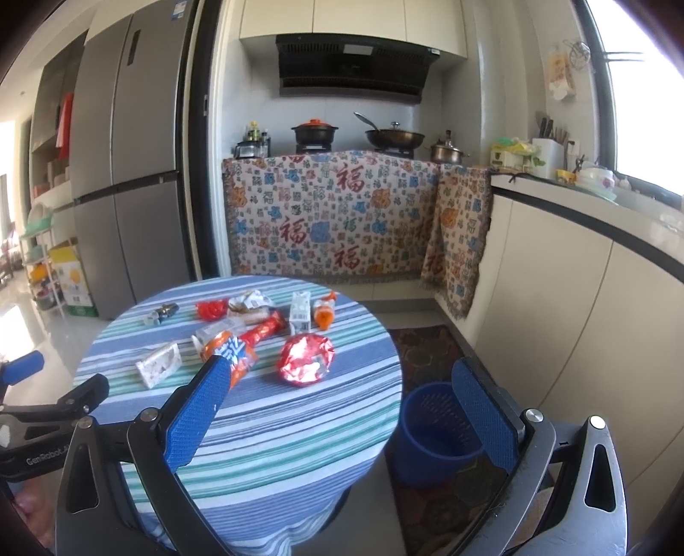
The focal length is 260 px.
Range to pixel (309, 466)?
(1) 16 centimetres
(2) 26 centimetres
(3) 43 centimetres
(2) 26 centimetres
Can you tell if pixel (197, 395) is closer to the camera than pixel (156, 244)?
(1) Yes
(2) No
(1) Yes
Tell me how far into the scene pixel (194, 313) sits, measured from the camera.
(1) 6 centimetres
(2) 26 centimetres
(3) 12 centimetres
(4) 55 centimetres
(4) 55 centimetres
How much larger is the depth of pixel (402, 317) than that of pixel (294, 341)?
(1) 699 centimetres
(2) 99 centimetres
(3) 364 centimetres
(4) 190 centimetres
(2) 99 centimetres
